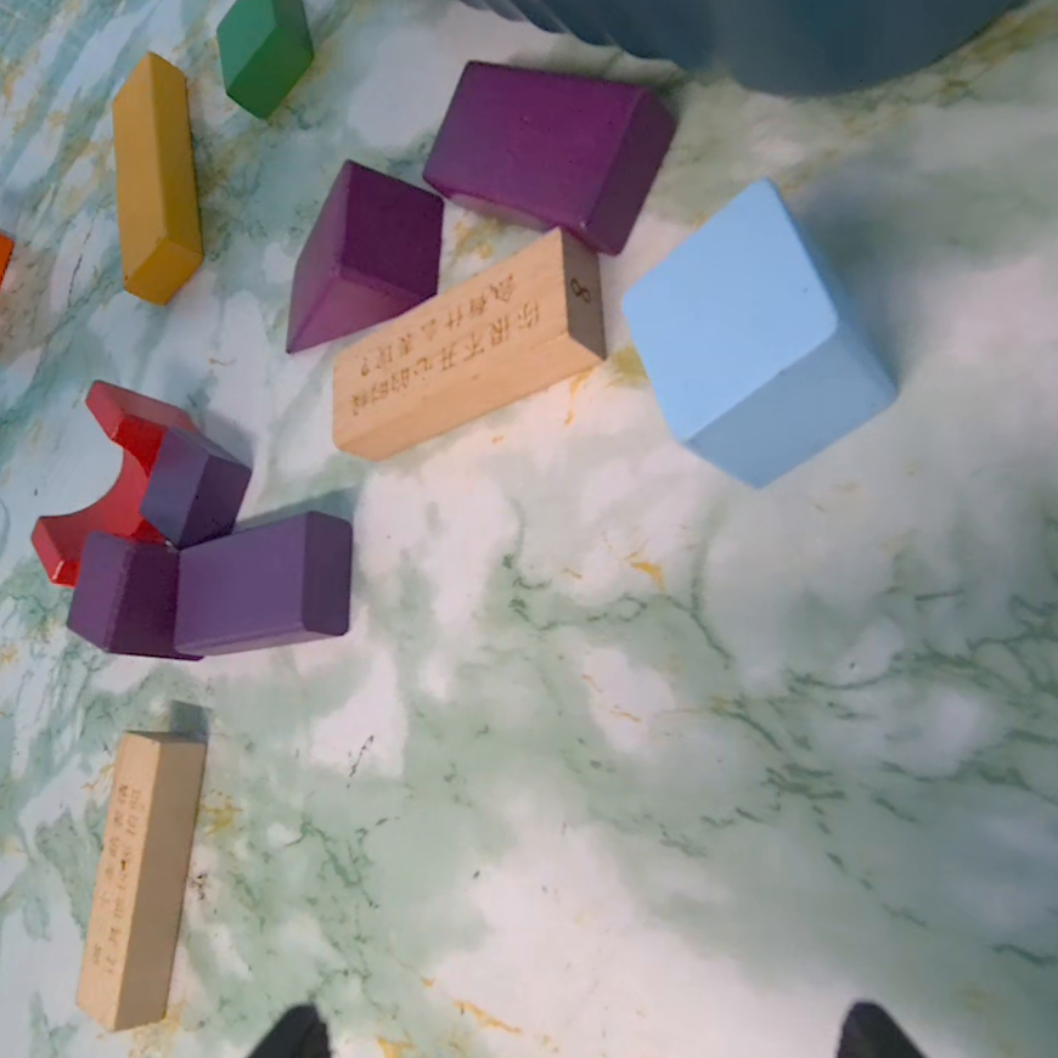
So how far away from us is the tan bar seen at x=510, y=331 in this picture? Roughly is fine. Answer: 17 cm
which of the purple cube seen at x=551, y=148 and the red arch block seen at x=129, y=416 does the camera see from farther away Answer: the red arch block
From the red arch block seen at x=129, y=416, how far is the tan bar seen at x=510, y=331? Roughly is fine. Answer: 14 cm
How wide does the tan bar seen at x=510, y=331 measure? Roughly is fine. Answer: 3 cm
